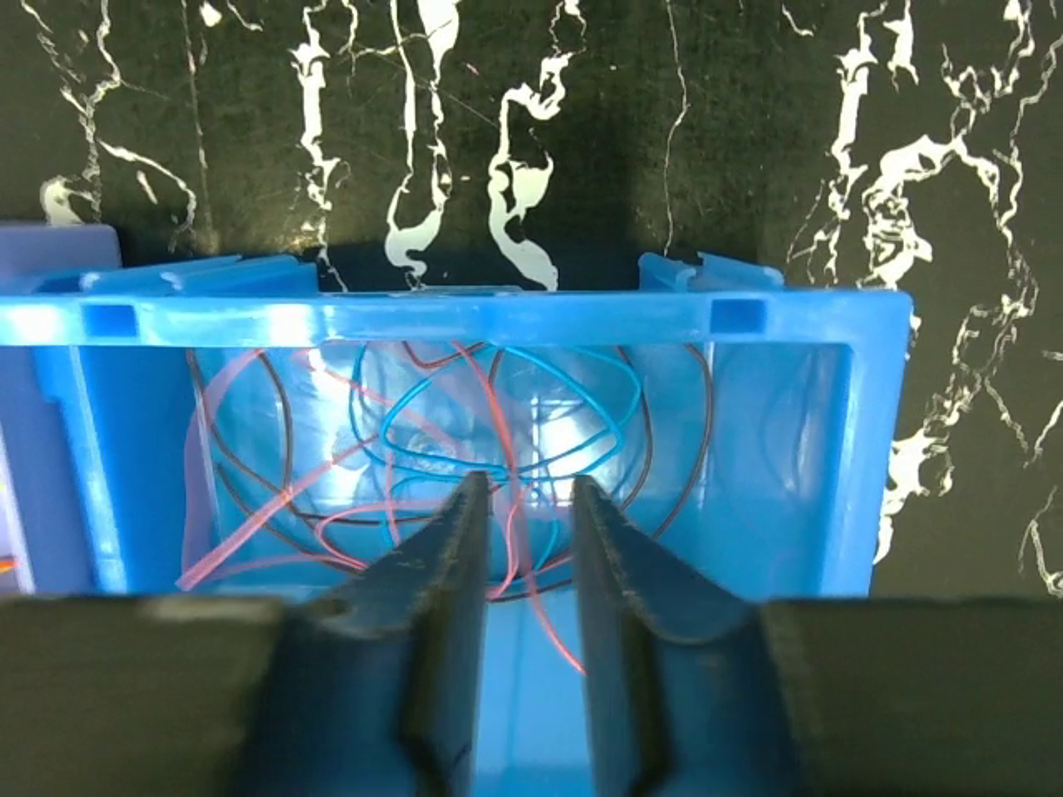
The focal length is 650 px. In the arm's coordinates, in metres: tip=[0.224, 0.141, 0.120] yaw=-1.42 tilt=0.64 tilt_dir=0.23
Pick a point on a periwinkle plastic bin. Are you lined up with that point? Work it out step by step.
Periwinkle plastic bin: at (776, 518)
Where the gripper would land if lowered vertically: (549, 391)
Gap right in the image ≈ 0.068 m
Gap up in the image ≈ -0.021 m
Image right, in the arm's axes = (cos(yaw), sin(yaw)) = (cos(-1.42), sin(-1.42)) = (0.150, -0.989)
Image up, in the arm's axes = (-sin(yaw), cos(yaw)) = (0.989, 0.150)
Move = gap right × image right + gap up × image up = 0.068 × (0.150, -0.989) + (-0.021) × (0.989, 0.150) = (-0.011, -0.070) m
Goal = tip + move = (0.224, 0.141) + (-0.011, -0.070) = (0.213, 0.071) m
Length of the move = √((-0.011)² + (-0.070)²) = 0.071 m
Lined up (within 0.02 m)? 0.071 ≥ 0.02, so no
